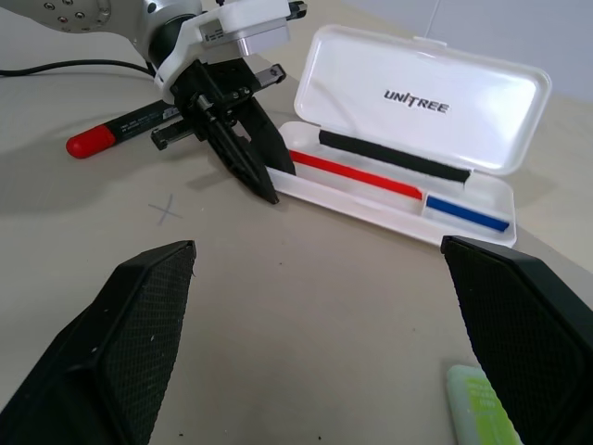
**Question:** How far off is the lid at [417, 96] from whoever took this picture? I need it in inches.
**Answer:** 11.4 inches

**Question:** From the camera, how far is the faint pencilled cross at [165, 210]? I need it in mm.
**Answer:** 245 millimeters

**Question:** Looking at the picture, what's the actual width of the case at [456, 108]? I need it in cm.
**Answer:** 18.5 centimeters

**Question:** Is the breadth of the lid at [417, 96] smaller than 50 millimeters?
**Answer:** no

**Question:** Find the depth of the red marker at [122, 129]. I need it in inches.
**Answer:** 11.5 inches

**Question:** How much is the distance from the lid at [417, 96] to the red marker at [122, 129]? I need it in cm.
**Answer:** 23.7 centimeters

